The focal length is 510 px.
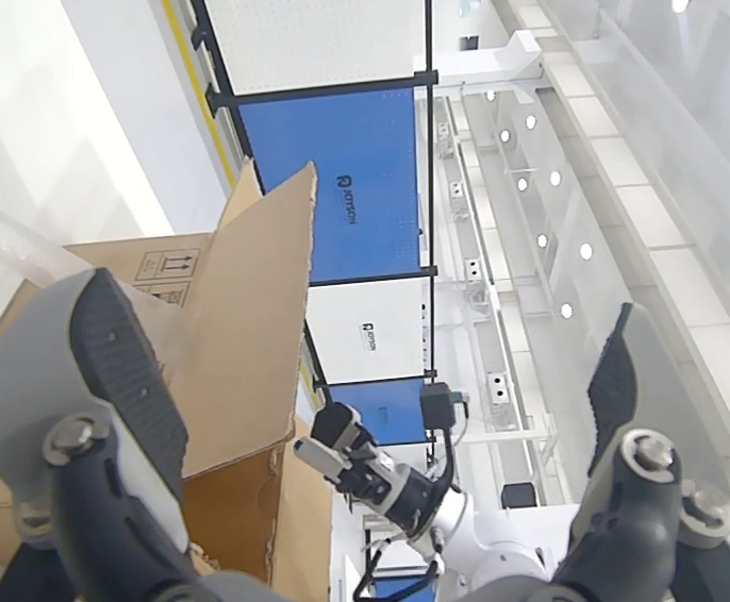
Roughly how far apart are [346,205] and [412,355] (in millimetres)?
1780

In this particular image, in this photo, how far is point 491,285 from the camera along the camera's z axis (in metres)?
6.831

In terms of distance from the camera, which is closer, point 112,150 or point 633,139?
point 112,150

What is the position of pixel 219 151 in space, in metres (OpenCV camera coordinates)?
(-0.800, -0.828, 2.779)

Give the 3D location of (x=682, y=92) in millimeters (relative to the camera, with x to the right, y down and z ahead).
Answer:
(3209, -2116, 4931)

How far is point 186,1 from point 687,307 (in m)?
4.730

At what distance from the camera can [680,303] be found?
4.663 metres

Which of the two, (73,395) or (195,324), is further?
(195,324)

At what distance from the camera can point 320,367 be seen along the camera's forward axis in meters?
4.670

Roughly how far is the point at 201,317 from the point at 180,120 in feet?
7.336

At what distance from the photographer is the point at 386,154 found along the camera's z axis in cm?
294.0

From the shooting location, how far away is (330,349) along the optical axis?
4438mm

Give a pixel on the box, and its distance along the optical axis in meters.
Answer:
[255, 321], 0.320 meters

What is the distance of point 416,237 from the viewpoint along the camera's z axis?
11.328 ft

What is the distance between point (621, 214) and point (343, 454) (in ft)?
18.878

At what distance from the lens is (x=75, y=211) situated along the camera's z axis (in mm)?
499

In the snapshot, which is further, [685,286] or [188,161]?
[685,286]

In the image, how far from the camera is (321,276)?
372.7cm
